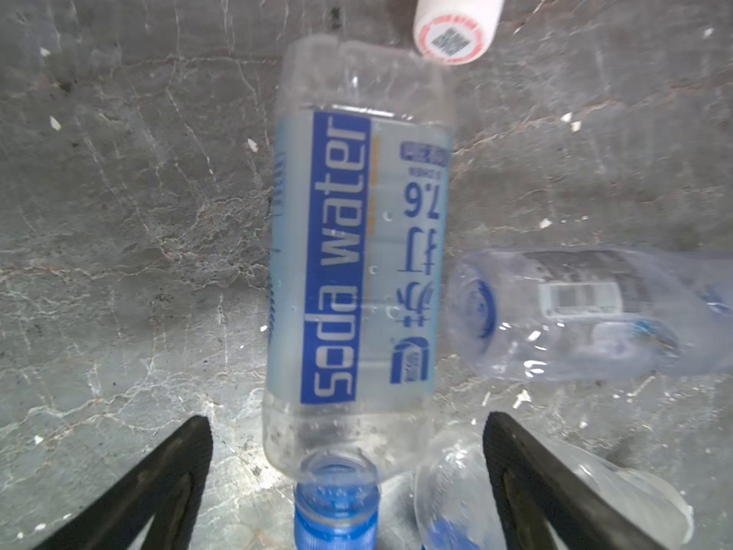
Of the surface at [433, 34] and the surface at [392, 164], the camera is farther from the surface at [433, 34].
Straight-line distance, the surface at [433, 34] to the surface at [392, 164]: 6.5 centimetres.
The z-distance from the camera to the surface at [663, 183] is 18.8 centimetres.
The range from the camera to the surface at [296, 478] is 9.9 centimetres.
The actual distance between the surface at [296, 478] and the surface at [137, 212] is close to 11.2 centimetres.
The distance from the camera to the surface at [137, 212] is 11.9 centimetres.
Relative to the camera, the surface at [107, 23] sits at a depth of 10.9 centimetres.
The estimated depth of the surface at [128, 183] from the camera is 11.7 centimetres.
